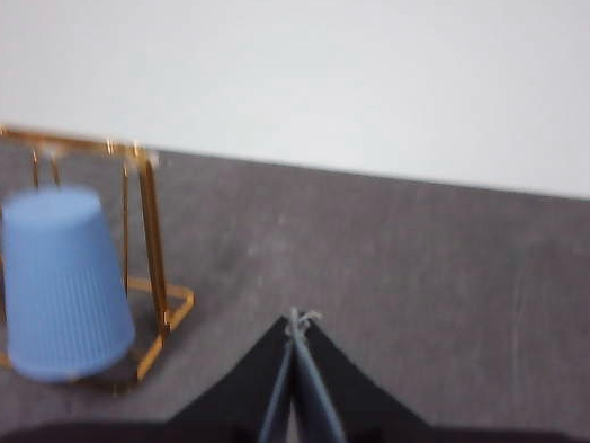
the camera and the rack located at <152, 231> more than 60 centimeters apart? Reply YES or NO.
NO
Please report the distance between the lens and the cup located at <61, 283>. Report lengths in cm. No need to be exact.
The cup located at <61, 283> sits about 31 centimeters away.
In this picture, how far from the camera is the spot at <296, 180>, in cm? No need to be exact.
It's 74 centimeters away.
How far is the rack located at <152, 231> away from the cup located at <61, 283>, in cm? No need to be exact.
Looks like 8 centimeters.
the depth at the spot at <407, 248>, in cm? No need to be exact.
It's about 59 centimeters away.
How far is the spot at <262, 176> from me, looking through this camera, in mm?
About 748 millimeters.
